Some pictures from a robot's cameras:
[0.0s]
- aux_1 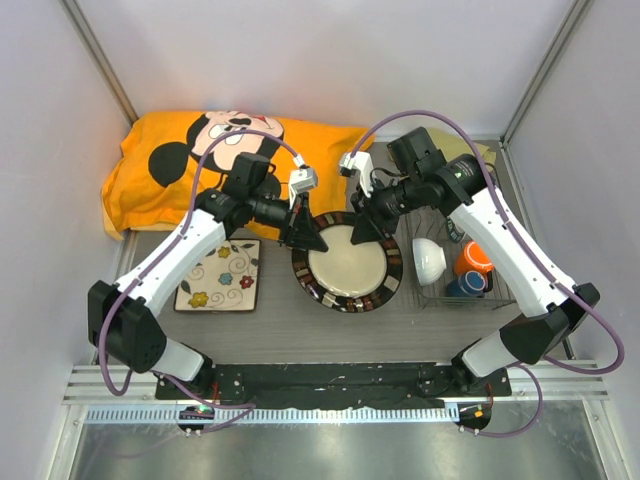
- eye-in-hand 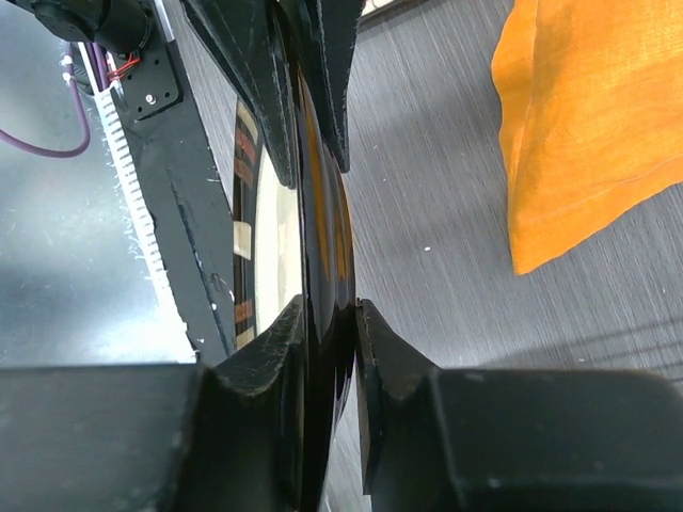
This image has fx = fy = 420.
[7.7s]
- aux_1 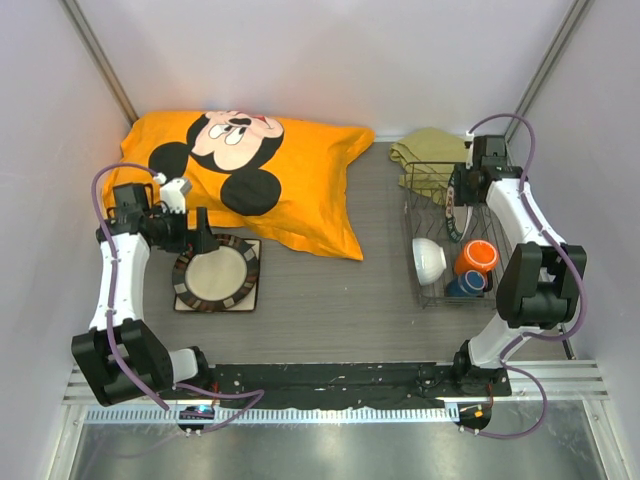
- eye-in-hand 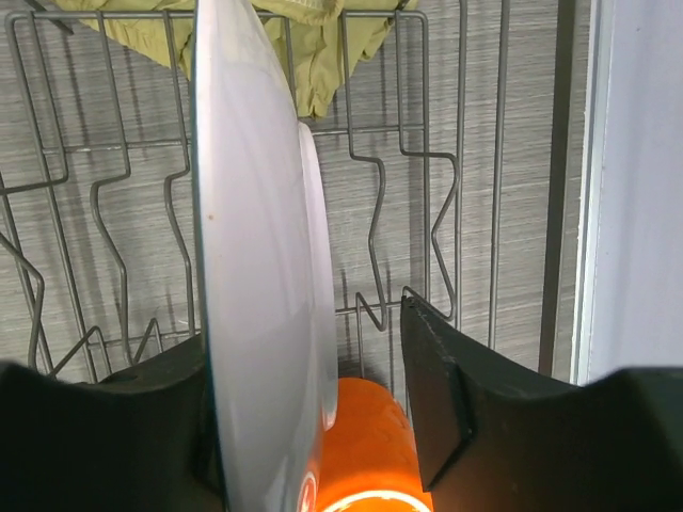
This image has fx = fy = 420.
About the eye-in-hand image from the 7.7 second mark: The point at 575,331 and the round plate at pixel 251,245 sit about 325 millimetres from each other.
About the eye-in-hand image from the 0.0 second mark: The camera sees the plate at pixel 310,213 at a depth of 116 millimetres.
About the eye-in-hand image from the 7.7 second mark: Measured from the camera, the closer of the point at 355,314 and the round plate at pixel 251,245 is the round plate at pixel 251,245.
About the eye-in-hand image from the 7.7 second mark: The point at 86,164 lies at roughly 233 millimetres from the camera.
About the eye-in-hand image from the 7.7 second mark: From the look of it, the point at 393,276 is 283 millimetres from the camera.
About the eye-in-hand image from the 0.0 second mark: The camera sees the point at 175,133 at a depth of 477 millimetres.
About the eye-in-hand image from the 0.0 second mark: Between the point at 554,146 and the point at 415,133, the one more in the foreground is the point at 554,146.
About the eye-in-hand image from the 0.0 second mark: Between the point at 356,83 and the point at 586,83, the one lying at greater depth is the point at 356,83.
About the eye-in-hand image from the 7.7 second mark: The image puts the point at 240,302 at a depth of 66 millimetres.
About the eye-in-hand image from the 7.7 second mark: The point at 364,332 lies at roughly 289 millimetres from the camera.
